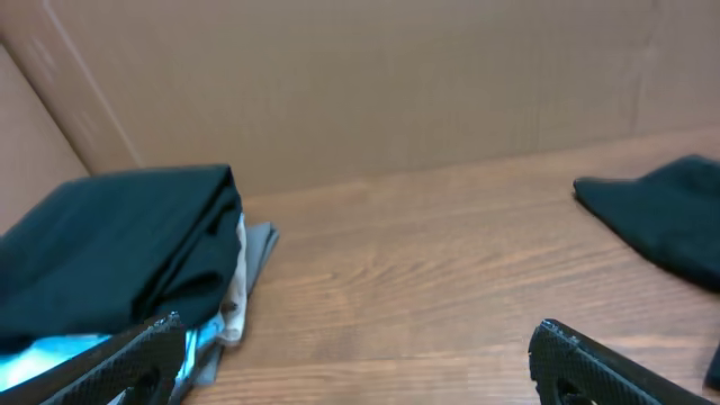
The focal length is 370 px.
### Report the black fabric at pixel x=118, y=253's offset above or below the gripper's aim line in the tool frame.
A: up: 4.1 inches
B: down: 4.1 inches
B

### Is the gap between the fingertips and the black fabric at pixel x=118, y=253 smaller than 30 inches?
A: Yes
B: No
A

